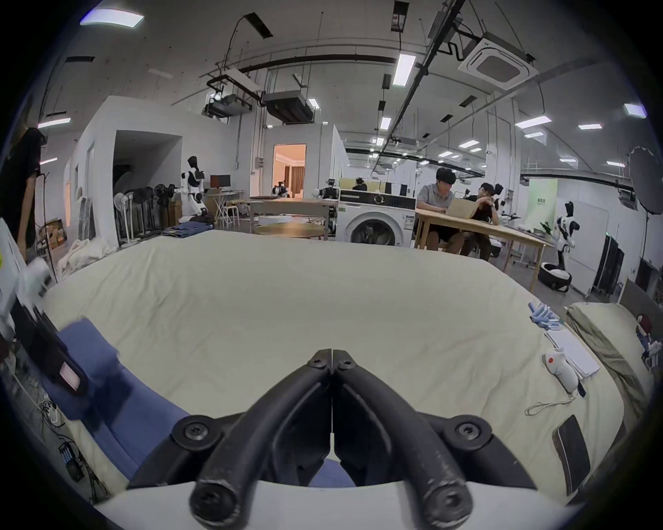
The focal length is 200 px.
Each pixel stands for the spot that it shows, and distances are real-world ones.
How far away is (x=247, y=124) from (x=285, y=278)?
259.14 inches

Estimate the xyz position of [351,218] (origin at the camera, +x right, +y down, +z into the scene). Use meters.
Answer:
(0.148, -0.348, 1.426)

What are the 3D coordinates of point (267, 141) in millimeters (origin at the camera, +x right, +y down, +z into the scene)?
(-2121, -4122, 5504)

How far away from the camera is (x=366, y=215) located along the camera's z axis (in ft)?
4.596

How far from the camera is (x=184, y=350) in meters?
0.256

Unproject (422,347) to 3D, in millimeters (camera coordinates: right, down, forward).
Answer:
(170, 154, 321)

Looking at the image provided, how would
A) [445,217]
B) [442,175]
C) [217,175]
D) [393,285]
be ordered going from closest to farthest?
[393,285] < [445,217] < [442,175] < [217,175]

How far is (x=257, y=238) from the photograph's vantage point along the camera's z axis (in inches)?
38.68

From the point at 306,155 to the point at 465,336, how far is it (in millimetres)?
6537

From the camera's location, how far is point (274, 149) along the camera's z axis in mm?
5616

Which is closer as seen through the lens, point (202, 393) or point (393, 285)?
point (202, 393)

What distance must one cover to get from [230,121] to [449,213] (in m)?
6.723

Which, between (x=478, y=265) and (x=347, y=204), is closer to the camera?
(x=478, y=265)

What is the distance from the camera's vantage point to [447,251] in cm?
191.8

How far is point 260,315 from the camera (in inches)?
15.04

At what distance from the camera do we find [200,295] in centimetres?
41.9

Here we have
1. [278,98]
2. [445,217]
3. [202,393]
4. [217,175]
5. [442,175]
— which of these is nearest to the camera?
[202,393]

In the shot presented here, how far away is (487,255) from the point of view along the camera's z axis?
1.836 meters

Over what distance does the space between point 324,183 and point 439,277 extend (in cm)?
597.9

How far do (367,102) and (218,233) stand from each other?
28.112ft

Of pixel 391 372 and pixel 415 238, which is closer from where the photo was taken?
pixel 391 372

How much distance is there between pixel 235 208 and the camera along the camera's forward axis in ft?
13.421

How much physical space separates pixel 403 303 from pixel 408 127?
9.230 m
